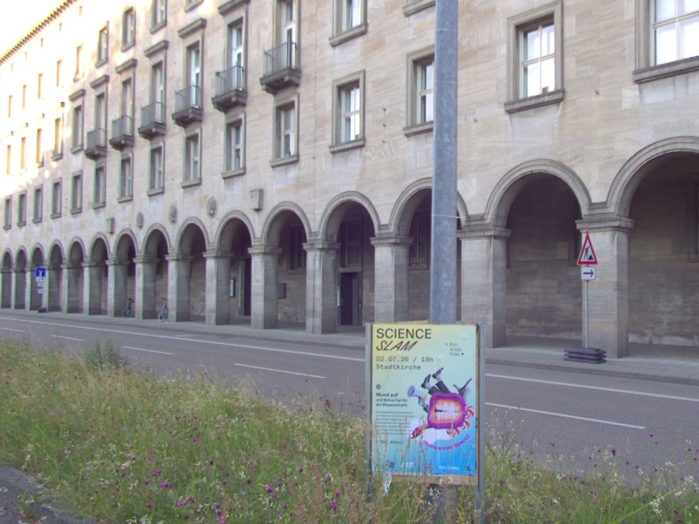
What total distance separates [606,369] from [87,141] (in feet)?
112

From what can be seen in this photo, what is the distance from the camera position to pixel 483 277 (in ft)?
54.7

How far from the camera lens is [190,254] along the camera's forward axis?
100 feet

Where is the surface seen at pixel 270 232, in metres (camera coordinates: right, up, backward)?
(-3.14, 1.15, -24.66)

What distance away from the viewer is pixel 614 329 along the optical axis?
13.8 metres

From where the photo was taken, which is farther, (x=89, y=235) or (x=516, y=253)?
(x=89, y=235)

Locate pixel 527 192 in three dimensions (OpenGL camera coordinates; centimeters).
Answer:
(596, 227, -1954)

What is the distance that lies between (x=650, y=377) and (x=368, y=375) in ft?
18.7

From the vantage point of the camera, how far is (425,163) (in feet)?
60.4

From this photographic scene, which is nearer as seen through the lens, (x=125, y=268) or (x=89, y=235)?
(x=125, y=268)

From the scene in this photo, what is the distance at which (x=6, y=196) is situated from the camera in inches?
2025

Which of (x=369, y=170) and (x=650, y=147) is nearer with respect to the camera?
(x=650, y=147)

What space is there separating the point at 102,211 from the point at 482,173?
27.1m

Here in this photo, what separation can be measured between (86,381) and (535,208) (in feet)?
48.7

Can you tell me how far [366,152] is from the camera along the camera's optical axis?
2036 centimetres

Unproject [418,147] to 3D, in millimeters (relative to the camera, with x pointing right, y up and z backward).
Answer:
(2177, 3457, -18627)

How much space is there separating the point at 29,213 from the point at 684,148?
151 feet

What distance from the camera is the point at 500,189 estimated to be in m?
16.3

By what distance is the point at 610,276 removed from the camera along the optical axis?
13.9 metres

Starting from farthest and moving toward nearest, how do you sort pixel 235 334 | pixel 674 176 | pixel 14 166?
pixel 14 166, pixel 235 334, pixel 674 176

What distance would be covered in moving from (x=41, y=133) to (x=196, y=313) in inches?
836

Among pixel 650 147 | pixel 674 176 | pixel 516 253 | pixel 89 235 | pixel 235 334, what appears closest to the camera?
pixel 650 147

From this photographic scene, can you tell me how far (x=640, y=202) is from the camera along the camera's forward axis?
54.9 feet
